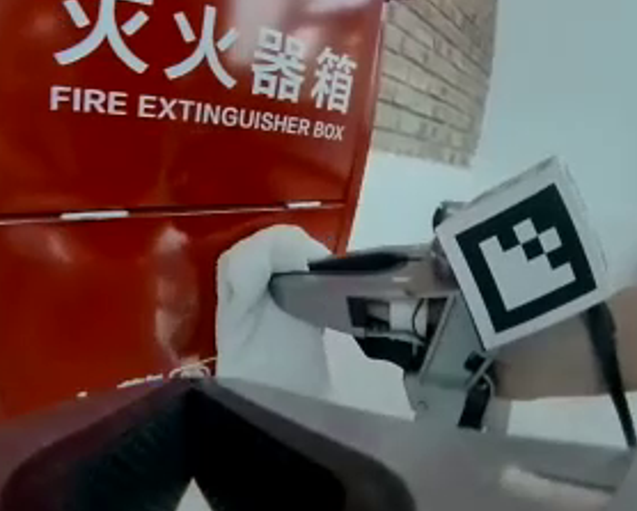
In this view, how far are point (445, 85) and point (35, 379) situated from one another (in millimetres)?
1192

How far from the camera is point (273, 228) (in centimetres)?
25.6

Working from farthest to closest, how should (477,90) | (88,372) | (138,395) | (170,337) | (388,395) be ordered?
(477,90)
(388,395)
(170,337)
(88,372)
(138,395)

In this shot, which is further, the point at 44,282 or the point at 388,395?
the point at 388,395

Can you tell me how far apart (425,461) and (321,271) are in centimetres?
19.2

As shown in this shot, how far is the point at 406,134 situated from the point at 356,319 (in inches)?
32.77

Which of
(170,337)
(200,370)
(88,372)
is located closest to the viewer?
(88,372)

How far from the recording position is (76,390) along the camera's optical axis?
0.611ft

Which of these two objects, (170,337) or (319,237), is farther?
(319,237)

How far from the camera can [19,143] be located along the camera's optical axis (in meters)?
0.111

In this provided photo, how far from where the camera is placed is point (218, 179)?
0.208m

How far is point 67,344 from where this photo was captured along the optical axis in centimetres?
17.0

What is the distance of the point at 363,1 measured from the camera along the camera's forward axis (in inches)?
9.60

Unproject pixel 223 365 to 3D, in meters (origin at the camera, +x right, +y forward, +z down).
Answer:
(-0.067, 0.252, 0.084)

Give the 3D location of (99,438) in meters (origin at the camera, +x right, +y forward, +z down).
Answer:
(-0.045, 0.063, 0.043)

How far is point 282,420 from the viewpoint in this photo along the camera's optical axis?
8.4 cm

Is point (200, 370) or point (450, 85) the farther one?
point (450, 85)

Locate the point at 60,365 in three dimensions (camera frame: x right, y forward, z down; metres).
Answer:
(-0.151, 0.171, 0.075)

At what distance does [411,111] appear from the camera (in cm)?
91.7

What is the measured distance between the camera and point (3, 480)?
0.037 metres

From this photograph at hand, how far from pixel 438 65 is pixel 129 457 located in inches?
44.87

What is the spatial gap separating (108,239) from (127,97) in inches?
3.15

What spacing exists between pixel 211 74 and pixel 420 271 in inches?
6.45
